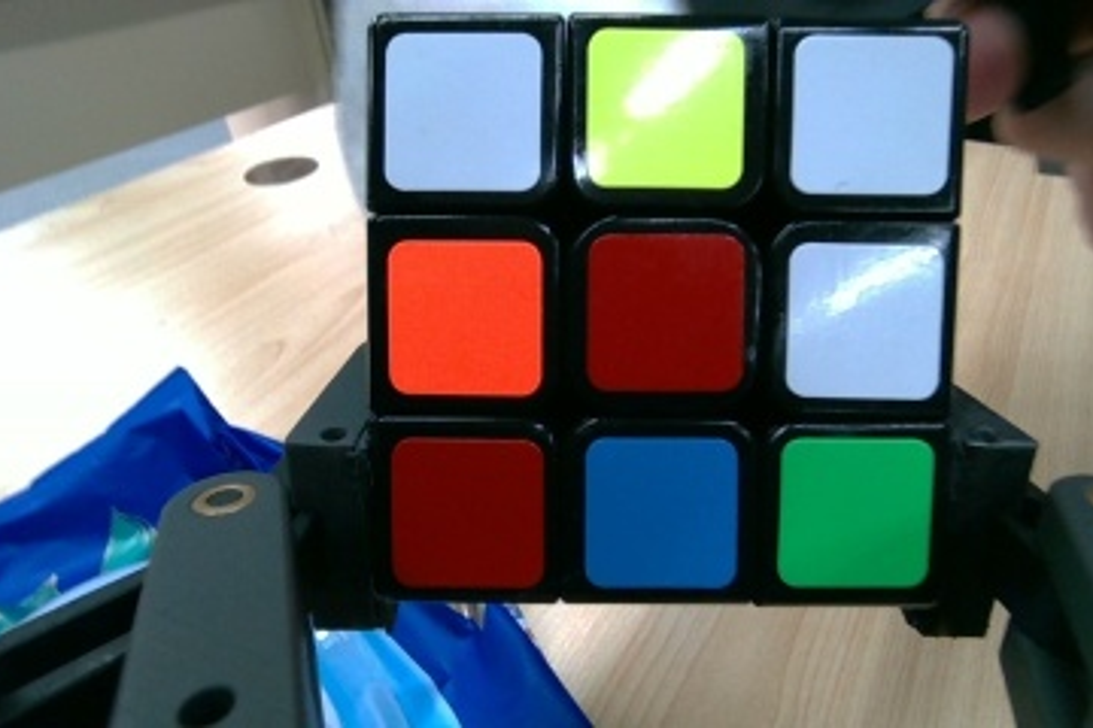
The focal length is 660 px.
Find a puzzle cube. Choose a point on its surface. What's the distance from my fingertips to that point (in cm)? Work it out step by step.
Where the fingertips would meet: pixel (614, 376), depth ≈ 11.2 cm
Puzzle cube: pixel (666, 304), depth ≈ 7.1 cm
Forward = object depth - fingertip depth = 7.1 - 11.2 = -4.1 cm
Right of the fingertips ≈ 0.2 cm
Down from the fingertips ≈ -0.8 cm
Distance = √(forward² + right² + down²) = √((-4.1)² + 0.2² + (-0.8)²) = 4.2 cm
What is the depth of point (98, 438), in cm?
19.6
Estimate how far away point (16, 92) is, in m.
1.213
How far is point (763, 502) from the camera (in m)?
0.072
